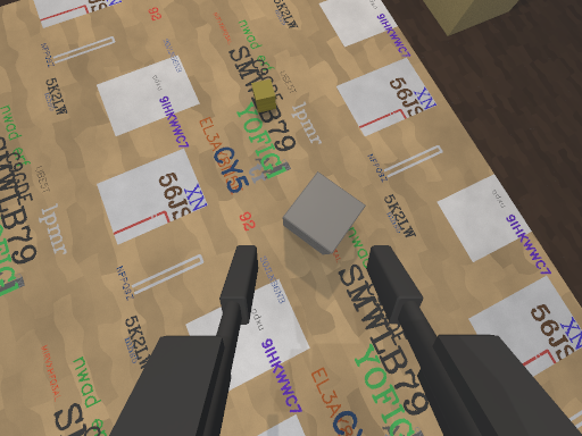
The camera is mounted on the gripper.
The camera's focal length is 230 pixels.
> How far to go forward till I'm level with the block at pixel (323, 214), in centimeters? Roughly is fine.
9 centimeters
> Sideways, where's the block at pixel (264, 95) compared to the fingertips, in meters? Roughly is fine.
0.03 meters to the left
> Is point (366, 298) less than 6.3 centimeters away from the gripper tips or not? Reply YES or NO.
NO
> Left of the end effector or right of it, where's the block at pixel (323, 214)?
right
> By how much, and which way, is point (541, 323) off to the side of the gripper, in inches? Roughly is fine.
9 inches to the right
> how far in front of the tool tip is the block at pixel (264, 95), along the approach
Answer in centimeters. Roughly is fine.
19 centimeters
